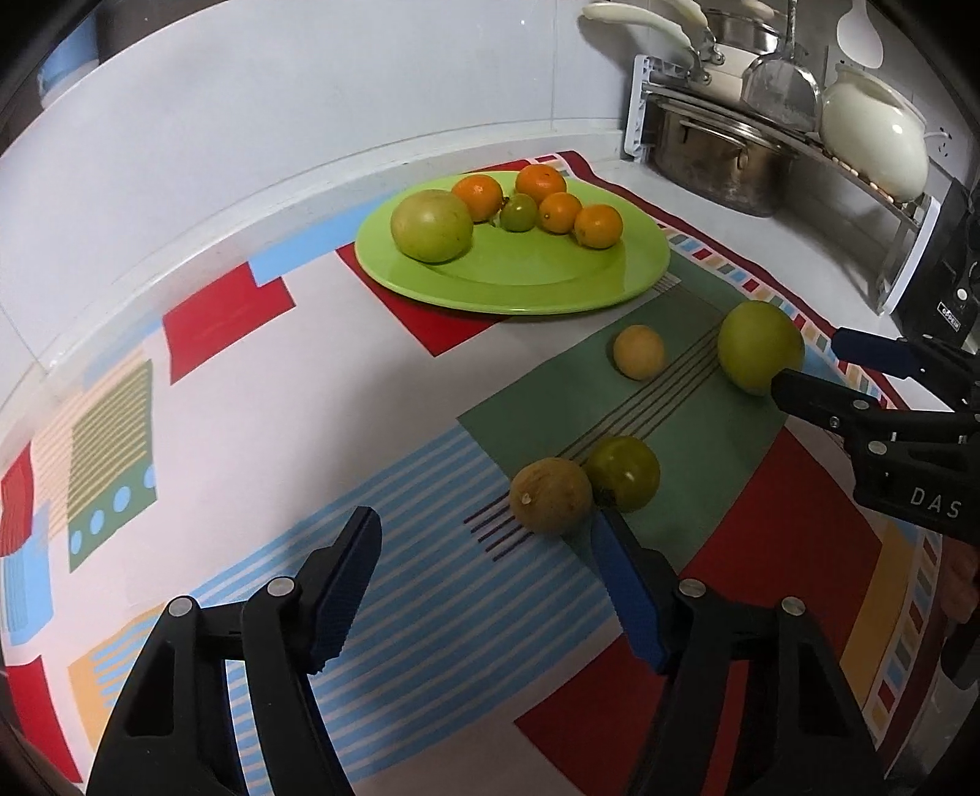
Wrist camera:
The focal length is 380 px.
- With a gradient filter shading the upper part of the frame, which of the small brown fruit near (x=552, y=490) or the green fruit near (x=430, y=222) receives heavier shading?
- the green fruit
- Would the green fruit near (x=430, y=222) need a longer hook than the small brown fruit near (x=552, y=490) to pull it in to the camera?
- yes
